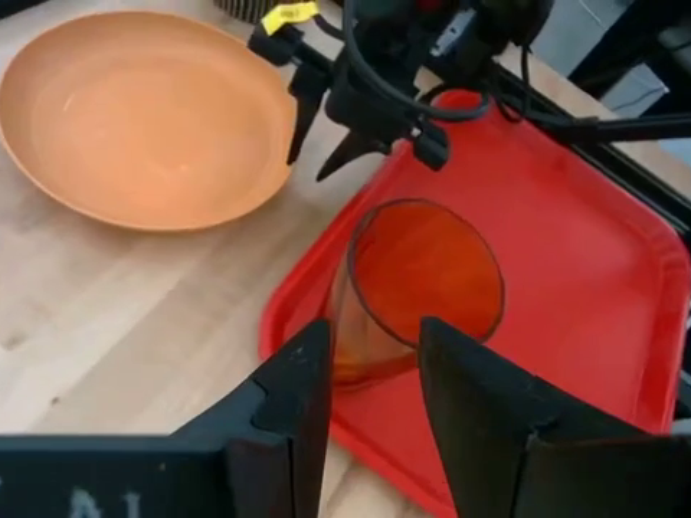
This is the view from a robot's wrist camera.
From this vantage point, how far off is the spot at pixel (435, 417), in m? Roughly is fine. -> 0.09 metres, roughly.
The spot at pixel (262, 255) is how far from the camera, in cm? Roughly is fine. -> The spot at pixel (262, 255) sits about 40 centimetres away.
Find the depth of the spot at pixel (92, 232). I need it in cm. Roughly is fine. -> It's roughly 36 centimetres from the lens.
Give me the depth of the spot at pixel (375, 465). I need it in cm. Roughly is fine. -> Approximately 33 centimetres.
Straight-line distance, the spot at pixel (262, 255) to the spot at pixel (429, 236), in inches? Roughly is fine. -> Best guess: 7 inches.
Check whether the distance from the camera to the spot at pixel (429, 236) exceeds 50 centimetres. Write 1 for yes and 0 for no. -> 0
